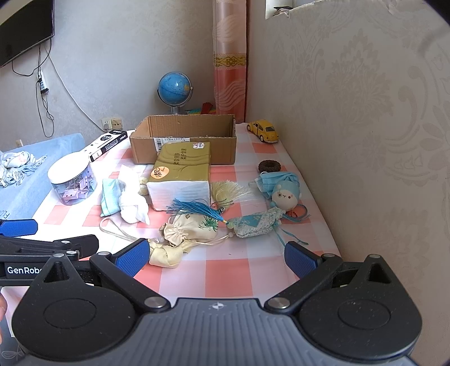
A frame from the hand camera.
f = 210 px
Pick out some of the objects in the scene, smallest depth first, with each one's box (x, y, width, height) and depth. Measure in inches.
beige drawstring pouch: [149, 240, 49, 28]; 9.4 in
beige drawstring pouch: [159, 214, 59, 33]; 10.7 in
white cylindrical container: [48, 151, 49, 54]; 12.7 in
blue face mask: [100, 178, 23, 39]; 13.2 in
blue face mask: [255, 171, 45, 28]; 13.4 in
brown hair tie: [258, 160, 23, 14]; 16.7 in
yellow toy car: [247, 120, 32, 23]; 20.4 in
brown cardboard box: [130, 115, 106, 49]; 20.4 in
blue globe: [158, 72, 34, 34]; 42.5 in

